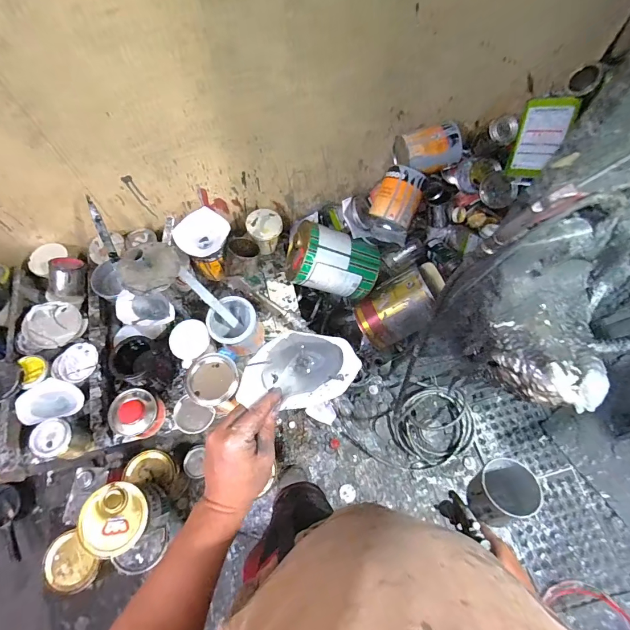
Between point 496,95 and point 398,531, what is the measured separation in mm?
986

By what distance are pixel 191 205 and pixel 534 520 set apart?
5.107ft

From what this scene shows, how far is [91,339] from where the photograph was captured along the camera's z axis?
2.739 ft

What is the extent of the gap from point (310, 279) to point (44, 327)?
64.1 cm

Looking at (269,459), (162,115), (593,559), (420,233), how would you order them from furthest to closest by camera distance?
1. (593,559)
2. (420,233)
3. (162,115)
4. (269,459)

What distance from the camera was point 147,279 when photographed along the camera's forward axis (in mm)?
654

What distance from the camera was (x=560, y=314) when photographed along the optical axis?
589 mm

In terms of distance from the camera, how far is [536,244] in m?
0.530

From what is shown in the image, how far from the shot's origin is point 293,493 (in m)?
0.769

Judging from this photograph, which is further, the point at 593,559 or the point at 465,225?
the point at 593,559

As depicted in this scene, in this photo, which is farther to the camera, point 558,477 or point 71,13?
point 558,477

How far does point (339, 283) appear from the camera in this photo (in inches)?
36.74

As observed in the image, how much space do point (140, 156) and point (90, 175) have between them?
0.398ft

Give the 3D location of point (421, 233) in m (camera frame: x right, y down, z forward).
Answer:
(0.287, -0.219, 0.962)

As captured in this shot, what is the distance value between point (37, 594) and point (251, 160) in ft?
5.574

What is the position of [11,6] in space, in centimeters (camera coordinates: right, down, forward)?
(-44.8, -45.5, 52.5)

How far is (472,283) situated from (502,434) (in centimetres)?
105.2

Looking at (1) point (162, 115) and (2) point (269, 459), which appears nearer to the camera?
(2) point (269, 459)

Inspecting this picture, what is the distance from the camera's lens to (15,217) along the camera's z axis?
85.2 centimetres

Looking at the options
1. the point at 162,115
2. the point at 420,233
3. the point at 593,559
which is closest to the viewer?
the point at 162,115

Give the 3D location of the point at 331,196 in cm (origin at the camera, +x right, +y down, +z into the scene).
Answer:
(4.6, -34.0, 101.9)

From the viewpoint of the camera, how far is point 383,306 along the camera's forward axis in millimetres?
945

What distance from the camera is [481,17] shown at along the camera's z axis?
69.5cm
